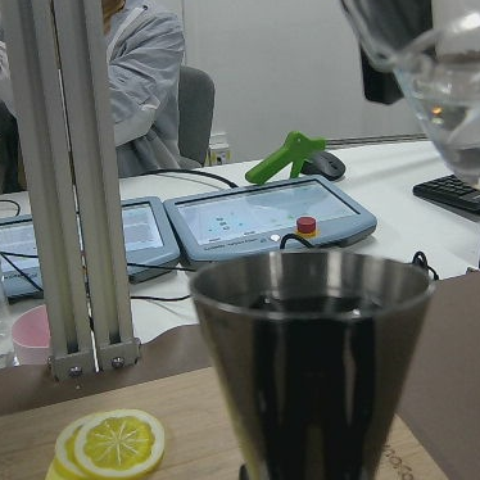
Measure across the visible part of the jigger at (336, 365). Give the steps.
True size ≈ 4.3 cm
Edges: (214, 365), (408, 365)
Size in the image = 408 - 214 = 194 px
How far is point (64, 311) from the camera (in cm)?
45.6
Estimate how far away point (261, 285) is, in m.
0.17
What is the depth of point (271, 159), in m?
1.04
